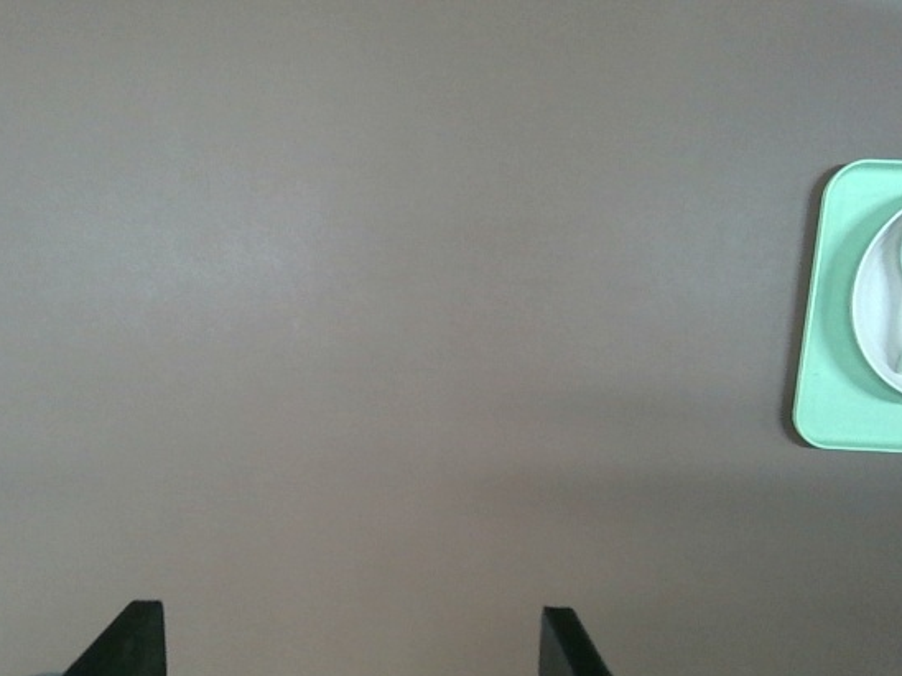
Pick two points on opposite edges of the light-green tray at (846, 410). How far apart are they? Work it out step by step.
Real size ≈ 26.6 cm
Edge pixels: (854, 163), (854, 449)
Size in pixels = 449 − 163 = 286 px
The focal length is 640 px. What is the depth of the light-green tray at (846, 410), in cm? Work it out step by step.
Distance = focal length × real size / size in pixels = 640 × 26.6 / 286 = 59.5 cm
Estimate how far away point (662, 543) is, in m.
0.631
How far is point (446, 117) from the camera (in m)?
0.585
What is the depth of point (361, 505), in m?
0.635
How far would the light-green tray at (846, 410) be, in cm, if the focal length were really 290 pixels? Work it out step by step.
Distance = focal length × real size / size in pixels = 290 × 26.6 / 286 = 27.0 cm
